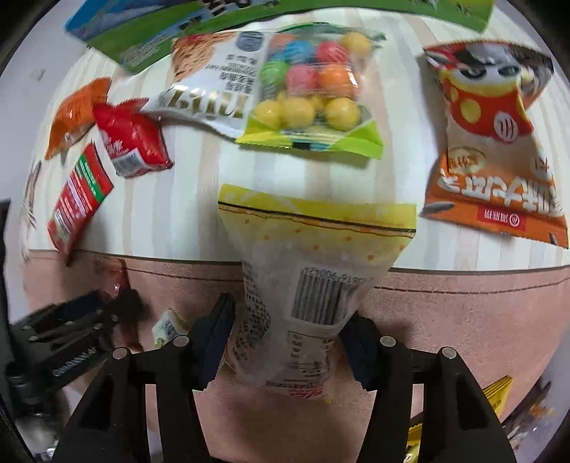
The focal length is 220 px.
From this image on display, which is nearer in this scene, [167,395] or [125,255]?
[167,395]

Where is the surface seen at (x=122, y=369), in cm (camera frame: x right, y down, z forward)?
(-5.0, 3.9, 4.6)

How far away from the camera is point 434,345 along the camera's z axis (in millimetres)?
93

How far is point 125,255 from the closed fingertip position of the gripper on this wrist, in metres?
0.123

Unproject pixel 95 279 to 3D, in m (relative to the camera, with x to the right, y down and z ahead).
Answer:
(-0.172, 0.033, 0.145)

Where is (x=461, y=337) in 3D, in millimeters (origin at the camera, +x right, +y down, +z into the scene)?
(105, 56, 88)

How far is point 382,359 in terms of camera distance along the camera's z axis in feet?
0.198

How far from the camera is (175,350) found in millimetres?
60

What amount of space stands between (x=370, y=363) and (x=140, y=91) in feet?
0.783

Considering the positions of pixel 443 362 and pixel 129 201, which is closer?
pixel 443 362

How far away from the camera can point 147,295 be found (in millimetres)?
133

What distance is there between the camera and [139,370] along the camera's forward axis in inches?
1.95

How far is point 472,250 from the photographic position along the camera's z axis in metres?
0.086

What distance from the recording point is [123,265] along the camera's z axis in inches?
5.38

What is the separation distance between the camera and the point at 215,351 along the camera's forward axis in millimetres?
71

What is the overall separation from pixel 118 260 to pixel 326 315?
6.26 inches

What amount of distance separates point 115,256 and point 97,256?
0.108ft

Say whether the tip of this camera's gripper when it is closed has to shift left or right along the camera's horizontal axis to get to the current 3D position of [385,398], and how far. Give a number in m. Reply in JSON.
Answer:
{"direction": "right", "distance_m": 0.027}

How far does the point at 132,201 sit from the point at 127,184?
0.057ft

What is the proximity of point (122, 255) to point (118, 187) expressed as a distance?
55 millimetres

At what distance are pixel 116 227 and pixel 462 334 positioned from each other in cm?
24.9

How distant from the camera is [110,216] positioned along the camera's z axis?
0.451ft

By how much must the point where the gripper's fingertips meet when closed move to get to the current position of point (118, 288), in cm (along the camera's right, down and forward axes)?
(-13.4, 0.0, 0.9)
